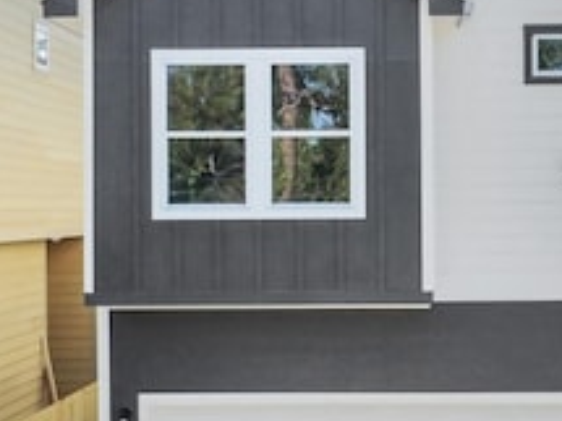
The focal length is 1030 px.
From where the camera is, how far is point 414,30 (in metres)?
8.67

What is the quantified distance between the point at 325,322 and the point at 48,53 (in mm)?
6244

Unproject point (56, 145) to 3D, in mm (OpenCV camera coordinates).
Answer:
(-2848, -839, 13735)

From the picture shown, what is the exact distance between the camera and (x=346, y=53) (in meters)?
8.74

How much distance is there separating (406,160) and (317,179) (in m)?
0.77

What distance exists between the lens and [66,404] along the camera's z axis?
1077 cm

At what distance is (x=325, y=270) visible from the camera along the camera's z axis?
28.5 feet

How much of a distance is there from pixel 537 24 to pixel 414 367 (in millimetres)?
3273

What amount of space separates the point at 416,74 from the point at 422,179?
887 mm

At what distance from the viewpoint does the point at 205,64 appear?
8.87 m

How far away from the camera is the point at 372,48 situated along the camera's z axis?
8712 millimetres

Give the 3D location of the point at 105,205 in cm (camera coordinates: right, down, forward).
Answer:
(-146, -4, 898)

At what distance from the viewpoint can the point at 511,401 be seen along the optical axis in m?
9.01

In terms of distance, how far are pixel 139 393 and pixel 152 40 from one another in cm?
311

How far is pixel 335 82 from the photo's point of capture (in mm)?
8756

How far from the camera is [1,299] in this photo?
40.9 ft

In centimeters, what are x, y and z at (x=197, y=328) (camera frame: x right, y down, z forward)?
(-72, 105, 929)

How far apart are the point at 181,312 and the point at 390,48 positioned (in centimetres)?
296
